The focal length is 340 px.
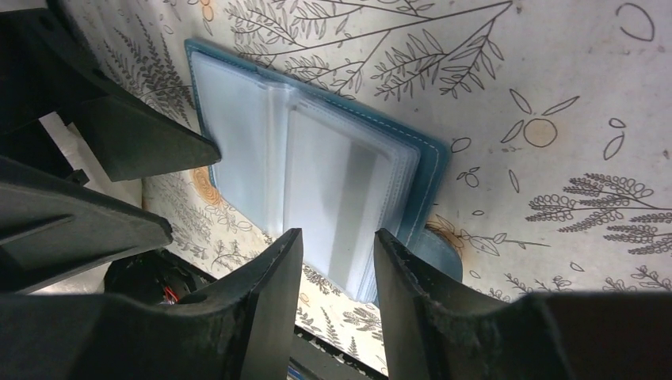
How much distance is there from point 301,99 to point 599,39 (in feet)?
0.350

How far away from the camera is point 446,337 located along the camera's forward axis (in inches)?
1.91

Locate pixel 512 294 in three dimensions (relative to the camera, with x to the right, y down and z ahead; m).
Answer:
(0.069, 0.040, 0.135)

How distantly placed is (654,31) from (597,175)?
3.8cm

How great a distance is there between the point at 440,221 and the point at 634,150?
6.7 cm

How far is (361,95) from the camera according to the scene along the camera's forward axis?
14.0 centimetres

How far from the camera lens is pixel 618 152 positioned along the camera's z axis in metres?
0.094

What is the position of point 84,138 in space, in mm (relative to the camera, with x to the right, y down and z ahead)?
(-151, -33, 201)

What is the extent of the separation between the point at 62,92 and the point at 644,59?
0.822 feet

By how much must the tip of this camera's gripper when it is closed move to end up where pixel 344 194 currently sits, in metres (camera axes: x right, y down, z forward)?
(0.003, -0.018, 0.005)

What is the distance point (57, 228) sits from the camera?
136 millimetres

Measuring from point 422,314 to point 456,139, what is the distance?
77mm

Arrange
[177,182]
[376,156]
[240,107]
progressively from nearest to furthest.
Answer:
[376,156], [240,107], [177,182]

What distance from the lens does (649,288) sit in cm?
10.4

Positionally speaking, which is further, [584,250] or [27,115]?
[27,115]

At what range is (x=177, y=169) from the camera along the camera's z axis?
213 mm

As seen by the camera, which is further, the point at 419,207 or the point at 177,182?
the point at 177,182

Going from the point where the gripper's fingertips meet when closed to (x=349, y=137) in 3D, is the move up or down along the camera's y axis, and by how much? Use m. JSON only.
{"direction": "up", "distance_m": 0.041}

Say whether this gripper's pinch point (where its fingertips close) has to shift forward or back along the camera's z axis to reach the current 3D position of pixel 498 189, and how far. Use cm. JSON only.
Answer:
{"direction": "back", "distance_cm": 2.9}

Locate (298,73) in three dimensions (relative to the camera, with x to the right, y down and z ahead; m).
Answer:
(-0.019, -0.055, 0.156)

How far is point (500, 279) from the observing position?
0.136m

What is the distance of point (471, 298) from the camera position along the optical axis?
0.243 feet

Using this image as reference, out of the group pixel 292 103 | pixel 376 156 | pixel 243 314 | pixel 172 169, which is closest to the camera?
pixel 243 314

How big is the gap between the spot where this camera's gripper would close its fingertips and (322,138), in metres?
0.043

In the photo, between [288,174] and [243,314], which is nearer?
[243,314]

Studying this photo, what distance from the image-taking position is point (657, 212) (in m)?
0.095
